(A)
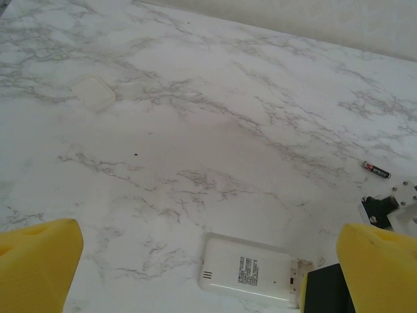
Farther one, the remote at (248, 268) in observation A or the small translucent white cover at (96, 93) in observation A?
the small translucent white cover
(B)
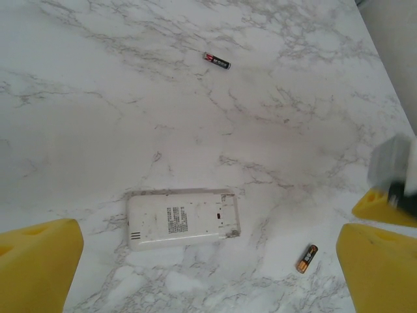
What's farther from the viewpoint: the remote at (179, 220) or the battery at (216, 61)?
the battery
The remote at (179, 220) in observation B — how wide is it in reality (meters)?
around 0.053 m
